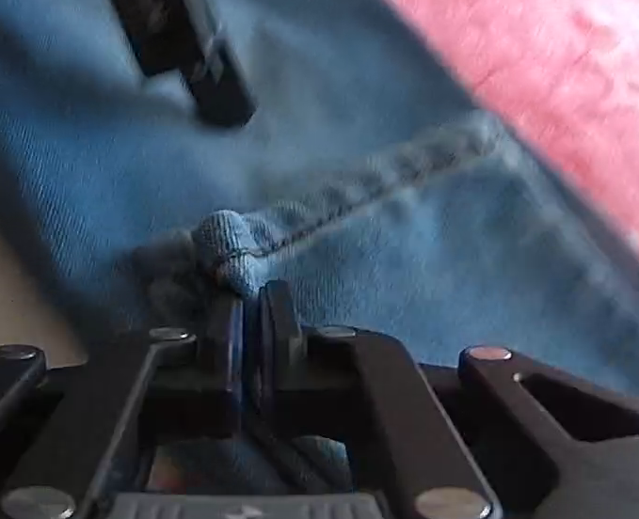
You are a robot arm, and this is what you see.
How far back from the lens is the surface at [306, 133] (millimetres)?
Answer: roughly 219 mm
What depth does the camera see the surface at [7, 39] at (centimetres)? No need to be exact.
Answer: roughly 19 cm
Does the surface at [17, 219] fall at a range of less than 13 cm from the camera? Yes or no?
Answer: no
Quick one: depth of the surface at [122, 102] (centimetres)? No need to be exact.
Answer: roughly 19 cm
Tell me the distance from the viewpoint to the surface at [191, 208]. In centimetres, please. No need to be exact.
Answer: roughly 18 cm
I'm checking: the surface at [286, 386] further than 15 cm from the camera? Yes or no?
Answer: no
